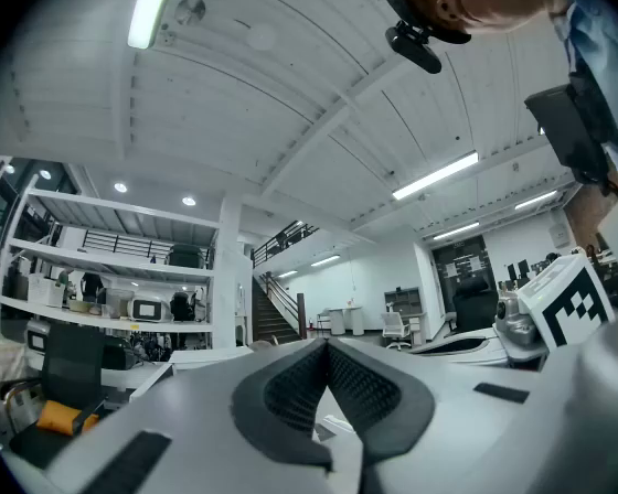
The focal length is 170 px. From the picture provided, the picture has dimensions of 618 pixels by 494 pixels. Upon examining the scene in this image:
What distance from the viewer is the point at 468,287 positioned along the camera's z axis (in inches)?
56.47

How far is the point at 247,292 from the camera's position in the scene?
3.662 m

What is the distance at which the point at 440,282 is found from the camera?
4.712 m

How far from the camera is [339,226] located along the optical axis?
329.8 centimetres

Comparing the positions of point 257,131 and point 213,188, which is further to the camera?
point 213,188

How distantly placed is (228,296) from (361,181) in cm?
233.8

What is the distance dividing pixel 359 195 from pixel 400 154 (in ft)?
3.189

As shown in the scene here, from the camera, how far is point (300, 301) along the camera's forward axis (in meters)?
4.398

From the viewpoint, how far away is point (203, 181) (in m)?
1.864

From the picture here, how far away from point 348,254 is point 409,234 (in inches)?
73.30

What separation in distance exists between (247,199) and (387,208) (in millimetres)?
2417

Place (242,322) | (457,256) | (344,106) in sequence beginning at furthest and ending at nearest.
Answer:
(457,256) > (242,322) > (344,106)

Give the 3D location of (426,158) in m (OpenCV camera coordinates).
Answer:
(1.583, -1.264, 1.846)

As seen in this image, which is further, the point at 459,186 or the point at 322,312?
the point at 322,312

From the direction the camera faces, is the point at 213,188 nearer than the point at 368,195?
Yes

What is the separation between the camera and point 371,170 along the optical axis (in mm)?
2151

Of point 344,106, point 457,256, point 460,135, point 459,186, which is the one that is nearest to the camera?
point 344,106

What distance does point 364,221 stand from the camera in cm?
326.3

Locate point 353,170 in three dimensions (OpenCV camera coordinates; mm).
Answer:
(607, -1083, 2181)

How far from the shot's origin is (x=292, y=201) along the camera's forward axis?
2701 millimetres

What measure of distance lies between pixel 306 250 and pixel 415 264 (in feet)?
9.766

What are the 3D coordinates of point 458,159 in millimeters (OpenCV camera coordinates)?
(1651, -1038, 1354)

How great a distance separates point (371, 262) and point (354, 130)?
11.071ft
